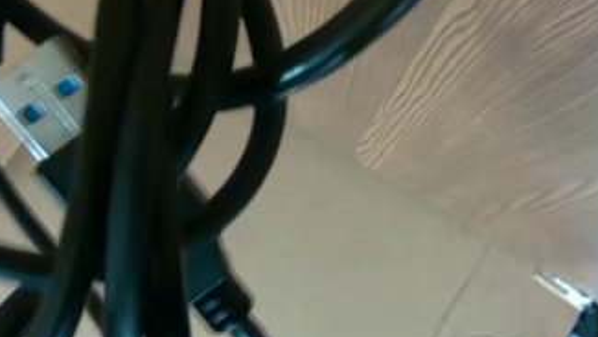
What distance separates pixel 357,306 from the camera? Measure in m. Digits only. 0.839
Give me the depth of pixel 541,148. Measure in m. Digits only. 0.467
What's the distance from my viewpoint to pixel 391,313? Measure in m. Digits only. 0.840
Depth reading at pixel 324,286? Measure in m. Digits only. 0.841
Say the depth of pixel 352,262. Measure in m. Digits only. 0.849
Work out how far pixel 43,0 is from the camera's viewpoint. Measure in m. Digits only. 0.633
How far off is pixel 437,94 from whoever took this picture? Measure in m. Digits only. 0.483
